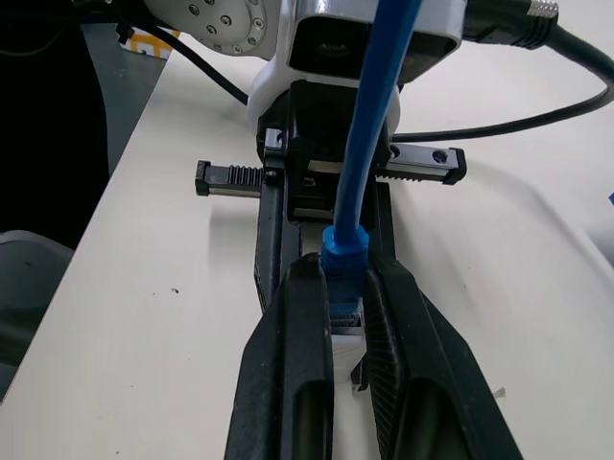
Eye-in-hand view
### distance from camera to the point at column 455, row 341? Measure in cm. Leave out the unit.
6.6

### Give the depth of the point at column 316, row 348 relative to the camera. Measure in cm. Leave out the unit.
6.3

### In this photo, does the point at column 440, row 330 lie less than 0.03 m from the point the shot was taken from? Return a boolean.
false

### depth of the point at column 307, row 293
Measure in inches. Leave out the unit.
2.9

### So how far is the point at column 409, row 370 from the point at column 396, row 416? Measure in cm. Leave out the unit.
0.9

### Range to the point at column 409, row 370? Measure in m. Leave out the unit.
0.060

